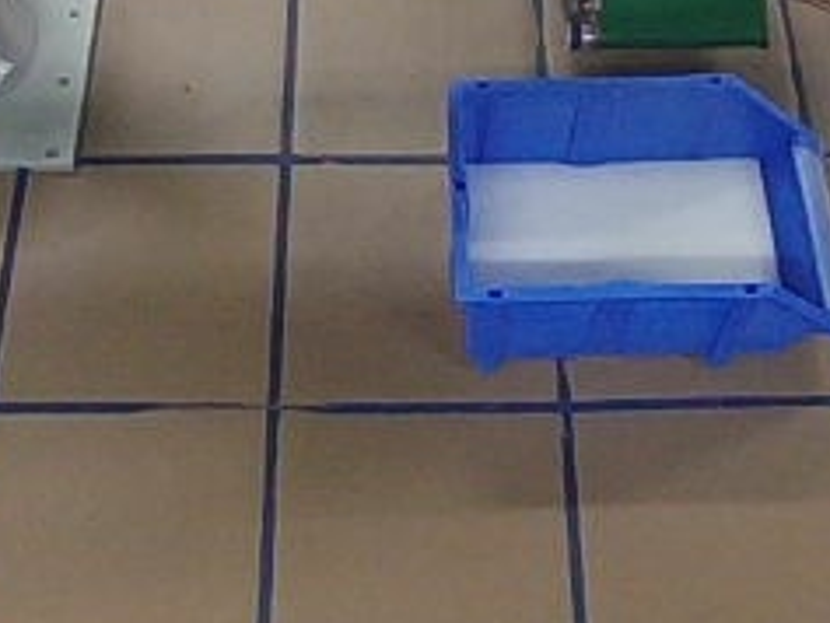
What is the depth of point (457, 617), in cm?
97.9
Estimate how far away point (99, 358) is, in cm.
108.6
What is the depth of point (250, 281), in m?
1.119
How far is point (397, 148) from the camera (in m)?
1.189
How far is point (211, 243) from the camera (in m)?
1.143
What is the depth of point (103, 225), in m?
1.150
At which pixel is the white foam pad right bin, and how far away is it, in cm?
(534, 222), 111.4 cm
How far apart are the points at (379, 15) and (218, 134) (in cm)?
20.1
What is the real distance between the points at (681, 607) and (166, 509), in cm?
40.5
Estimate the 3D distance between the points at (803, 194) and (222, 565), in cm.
56.6
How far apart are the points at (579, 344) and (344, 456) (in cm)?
21.2
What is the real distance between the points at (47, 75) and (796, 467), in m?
0.754
